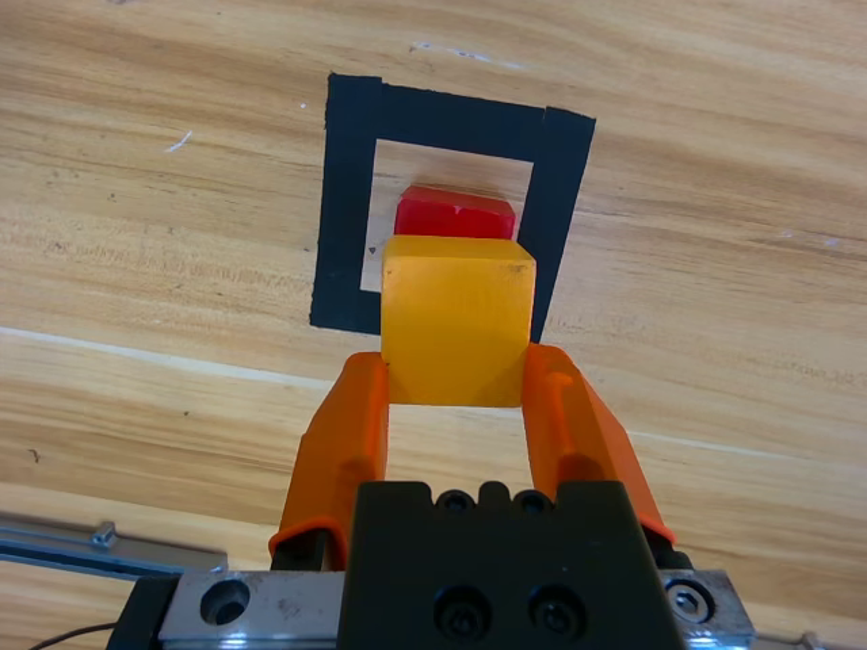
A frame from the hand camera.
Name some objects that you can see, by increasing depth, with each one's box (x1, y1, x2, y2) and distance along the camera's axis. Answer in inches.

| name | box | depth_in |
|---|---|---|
| red block | [394, 186, 515, 240] | 7.2 |
| black tape square | [310, 74, 595, 343] | 8.0 |

